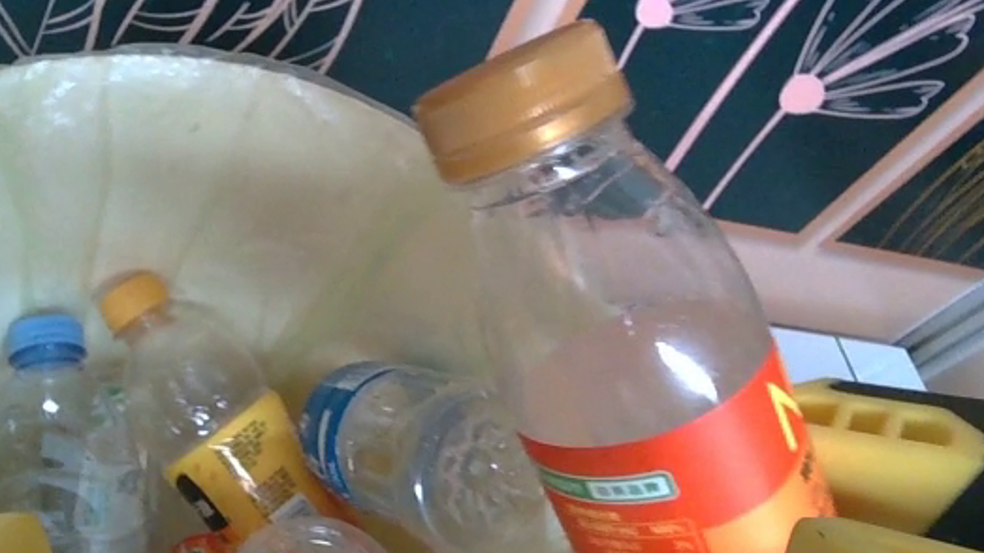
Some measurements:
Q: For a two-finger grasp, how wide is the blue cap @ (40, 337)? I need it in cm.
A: Approximately 2.1 cm.
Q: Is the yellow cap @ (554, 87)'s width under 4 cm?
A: Yep.
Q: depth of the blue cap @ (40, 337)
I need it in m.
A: Approximately 0.327 m.
